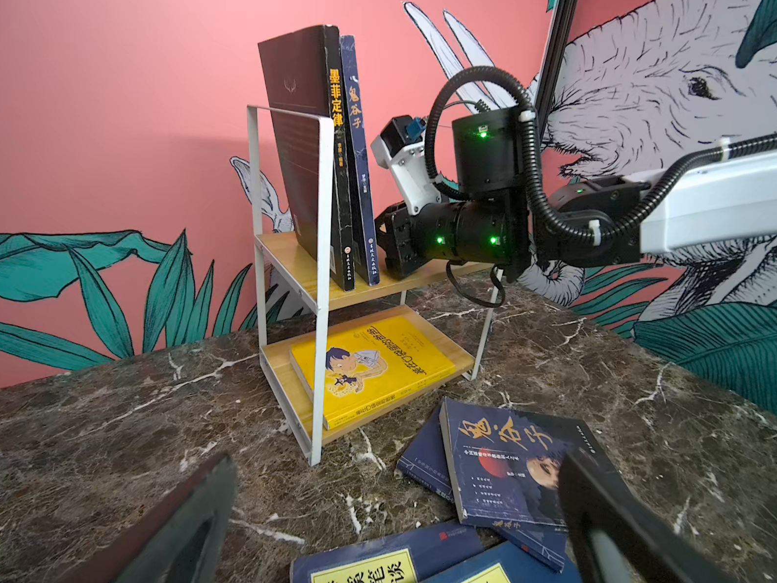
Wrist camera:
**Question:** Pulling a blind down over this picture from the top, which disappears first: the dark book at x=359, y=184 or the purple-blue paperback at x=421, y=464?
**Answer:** the dark book

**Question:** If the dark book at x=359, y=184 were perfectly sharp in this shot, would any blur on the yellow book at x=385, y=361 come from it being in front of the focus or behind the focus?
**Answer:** behind the focus

